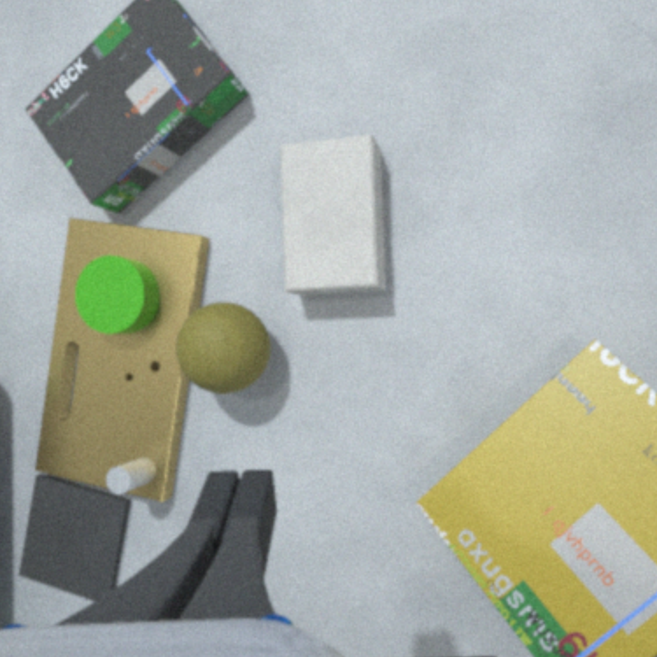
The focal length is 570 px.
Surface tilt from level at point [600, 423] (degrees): 17
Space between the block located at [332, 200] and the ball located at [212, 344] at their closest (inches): 0.7
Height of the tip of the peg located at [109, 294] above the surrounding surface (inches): 0.5
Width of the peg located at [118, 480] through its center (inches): 0.5
